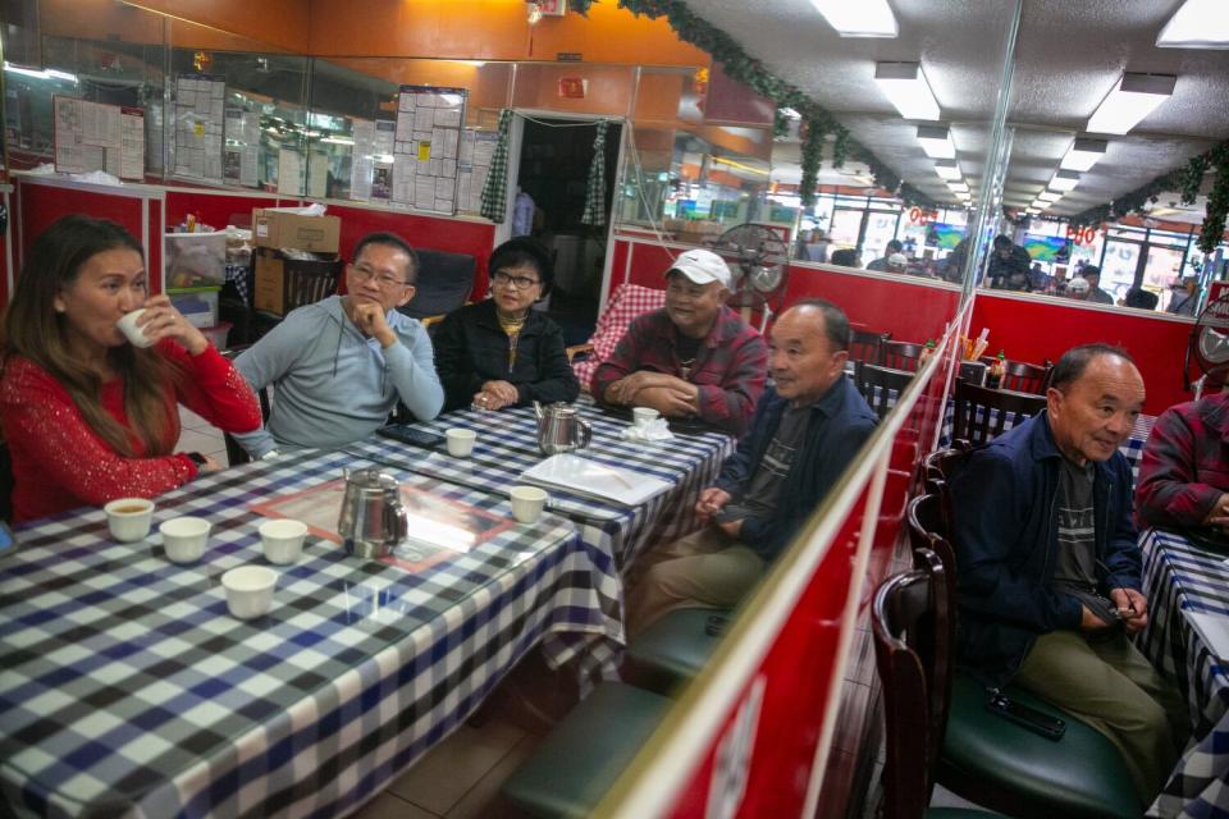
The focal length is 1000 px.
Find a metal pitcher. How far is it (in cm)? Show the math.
Position in the image: (371, 513)
Endpoints: (369, 470), (374, 557)
Span in pixels = √((374 − 369)² + (557 − 470)²) = 87 px
Actual span ≈ 17.0 cm
Distance = focal length × actual span / span in pixels = 1000 × 17.0 / 87 = 195.4 cm
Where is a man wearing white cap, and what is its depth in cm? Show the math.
Position in the image: (689, 352)
Endpoints: (662, 413), (725, 262)
Span in pixels = √((725 − 662)² + (413 − 262)²) = 164 px
Actual span ≈ 54.8 cm
Distance = focal length × actual span / span in pixels = 1000 × 54.8 / 164 = 334.1 cm
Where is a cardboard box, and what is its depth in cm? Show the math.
Position in the image: (295, 230)
Endpoints: (252, 225), (339, 237)
Span in pixels = √((339 − 252)² + (237 − 225)²) = 88 px
Actual span ≈ 42.4 cm
Distance = focal length × actual span / span in pixels = 1000 × 42.4 / 88 = 481.8 cm
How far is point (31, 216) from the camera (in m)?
2.670
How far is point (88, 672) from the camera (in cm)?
153.6
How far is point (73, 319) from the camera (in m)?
2.276
